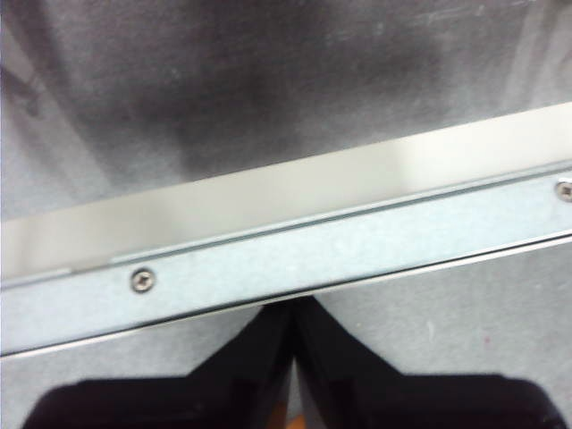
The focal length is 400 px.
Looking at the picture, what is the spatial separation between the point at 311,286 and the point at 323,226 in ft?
0.060

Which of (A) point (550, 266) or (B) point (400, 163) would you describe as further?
(A) point (550, 266)

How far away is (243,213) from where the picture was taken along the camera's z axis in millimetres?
137

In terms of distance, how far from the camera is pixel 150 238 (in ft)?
0.438

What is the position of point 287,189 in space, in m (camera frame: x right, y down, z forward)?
(-0.002, -0.009, 0.142)

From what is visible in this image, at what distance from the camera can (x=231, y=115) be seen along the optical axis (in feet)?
0.713

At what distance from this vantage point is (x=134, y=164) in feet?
0.722

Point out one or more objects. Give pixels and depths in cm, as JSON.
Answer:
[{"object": "beige handle", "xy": [269, 191], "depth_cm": 14.2}]

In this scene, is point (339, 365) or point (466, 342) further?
point (466, 342)

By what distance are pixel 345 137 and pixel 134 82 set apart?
115 millimetres

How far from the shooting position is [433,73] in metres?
0.217

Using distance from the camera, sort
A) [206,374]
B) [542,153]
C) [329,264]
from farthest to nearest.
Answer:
[542,153]
[329,264]
[206,374]

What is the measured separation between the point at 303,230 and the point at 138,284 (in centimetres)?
4.9

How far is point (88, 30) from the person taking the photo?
20.9 centimetres

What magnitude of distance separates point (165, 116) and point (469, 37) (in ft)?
0.543

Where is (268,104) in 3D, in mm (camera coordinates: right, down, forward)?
(-13, -59, 217)

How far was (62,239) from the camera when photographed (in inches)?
5.45

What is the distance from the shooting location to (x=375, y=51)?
0.214 m
